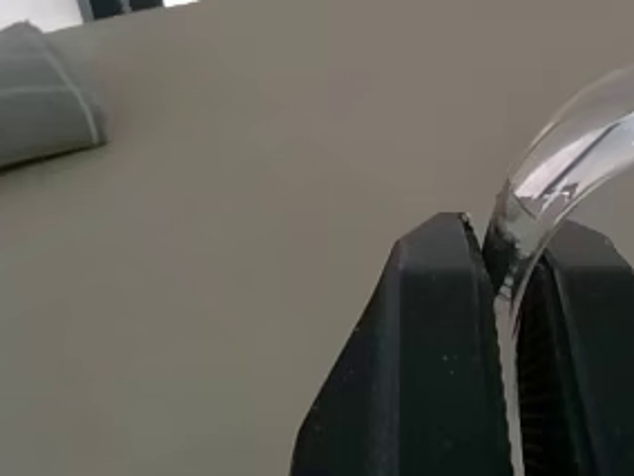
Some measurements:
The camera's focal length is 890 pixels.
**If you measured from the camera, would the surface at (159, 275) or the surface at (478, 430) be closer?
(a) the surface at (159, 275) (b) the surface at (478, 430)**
b

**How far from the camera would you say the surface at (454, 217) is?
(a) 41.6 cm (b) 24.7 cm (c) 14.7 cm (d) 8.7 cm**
d

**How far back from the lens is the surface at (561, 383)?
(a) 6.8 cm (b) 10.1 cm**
a

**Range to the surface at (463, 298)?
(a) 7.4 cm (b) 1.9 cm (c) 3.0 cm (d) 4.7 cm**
a

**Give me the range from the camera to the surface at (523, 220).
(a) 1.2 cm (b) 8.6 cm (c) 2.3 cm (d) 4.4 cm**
b

